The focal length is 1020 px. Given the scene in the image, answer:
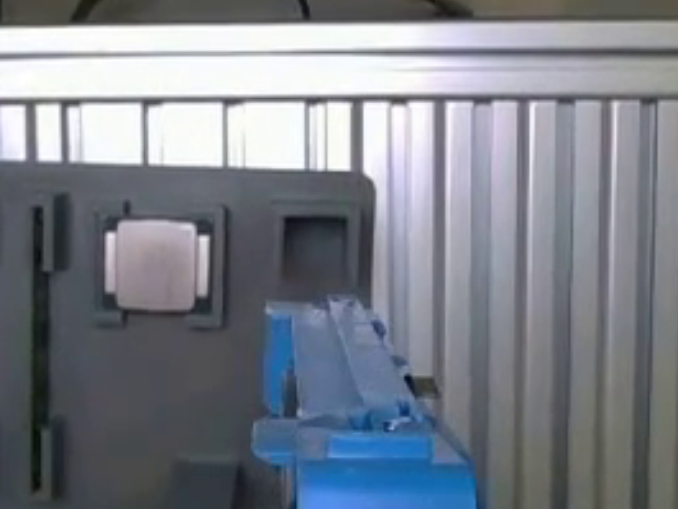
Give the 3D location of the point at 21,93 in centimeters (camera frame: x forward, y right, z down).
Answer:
(47.9, -15.3, -7.8)

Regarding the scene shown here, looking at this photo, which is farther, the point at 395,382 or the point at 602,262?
the point at 602,262

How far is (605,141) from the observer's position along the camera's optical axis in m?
0.50

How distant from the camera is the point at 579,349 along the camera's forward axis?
502 mm

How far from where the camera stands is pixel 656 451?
50.7 cm

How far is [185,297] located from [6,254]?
90mm

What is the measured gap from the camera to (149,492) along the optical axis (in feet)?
1.62

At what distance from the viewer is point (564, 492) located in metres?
0.51

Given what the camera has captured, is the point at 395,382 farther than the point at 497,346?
No

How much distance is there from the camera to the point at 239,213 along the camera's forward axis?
48.2cm

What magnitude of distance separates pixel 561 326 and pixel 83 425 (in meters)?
0.24

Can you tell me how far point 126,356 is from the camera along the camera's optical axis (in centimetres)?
48.6

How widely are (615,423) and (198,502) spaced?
0.682 feet

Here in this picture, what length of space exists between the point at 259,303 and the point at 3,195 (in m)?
0.13

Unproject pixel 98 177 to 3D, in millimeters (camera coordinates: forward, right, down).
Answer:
(479, -115, -37)

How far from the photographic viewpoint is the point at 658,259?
50.2cm

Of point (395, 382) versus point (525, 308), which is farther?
point (525, 308)

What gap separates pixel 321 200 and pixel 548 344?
13.3 centimetres

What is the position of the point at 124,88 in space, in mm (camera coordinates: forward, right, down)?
(482, -104, -80)

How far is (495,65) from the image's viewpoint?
49.4cm

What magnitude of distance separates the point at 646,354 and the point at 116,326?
25.8 cm
